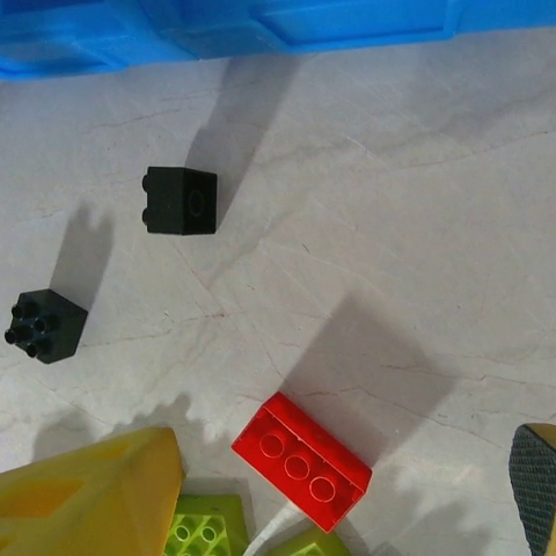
Q1. Would the upright black brick near 45,326 be on the left or right hand side of a person looking over the camera's shoulder? Return JSON.
A1. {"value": "left"}

Q2. If x-coordinates increased from the right edge toward the left edge, would the upright black brick near 45,326 have a higher x-coordinate than the loose red brick near 301,462? Return JSON.
A2. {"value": "yes"}

Q3. Where would the tipped black brick near 182,200 land, top or bottom, once the image is given a quarter-turn counterclockwise? Return JSON.
A3. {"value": "bottom"}

Q4. Looking from the camera, where would a wedge on the tipped black brick near 182,200 stop it from drifting sideways into the loose red brick near 301,462, right or left? Return JSON.
A4. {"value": "right"}

